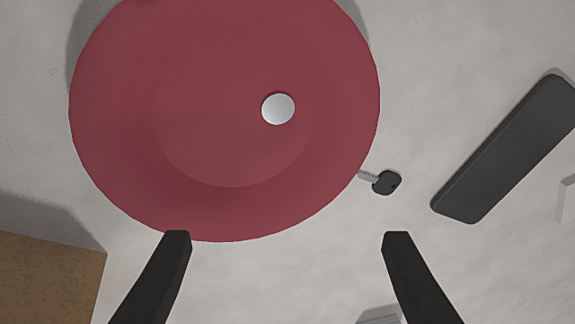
1. how far is it the plate near [206, 121] to the spot at [255, 26]
I need it in inches. Leave out the unit.
2.6
2. how far is it the spot at [52, 307] to the key near [382, 181]
I need it in inches. Leave out the unit.
9.8
3. how far is it the phone near [509, 151] to the coin near [278, 108]
I need it in inches. Leave out the unit.
8.4
